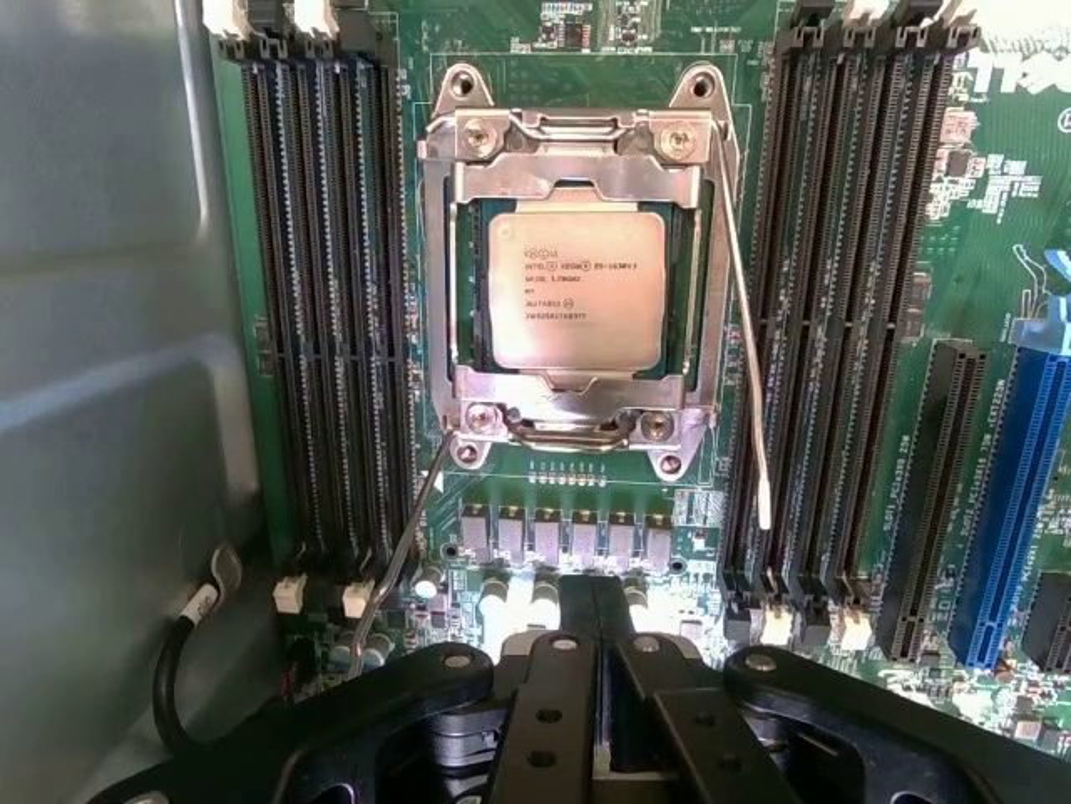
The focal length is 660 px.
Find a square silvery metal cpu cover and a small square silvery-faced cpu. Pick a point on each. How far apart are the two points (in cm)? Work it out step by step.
Square silvery metal cpu cover: pixel (578, 158), depth: about 15.2 cm
Small square silvery-faced cpu: pixel (578, 290), depth: about 15.9 cm
Difference across the image: about 2.9 cm
Depth difference = 15.9 - 15.2 = 0.7 cm
Total distance = sqrt(difference across the image^2 + depth difference^2) = sqrt(2.9^2 + 0.7^2) = 3.0 cm
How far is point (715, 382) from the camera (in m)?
0.17
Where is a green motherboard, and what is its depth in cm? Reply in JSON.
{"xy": [571, 79], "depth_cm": 15.3}
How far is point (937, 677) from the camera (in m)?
0.19
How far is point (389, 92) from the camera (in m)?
0.15
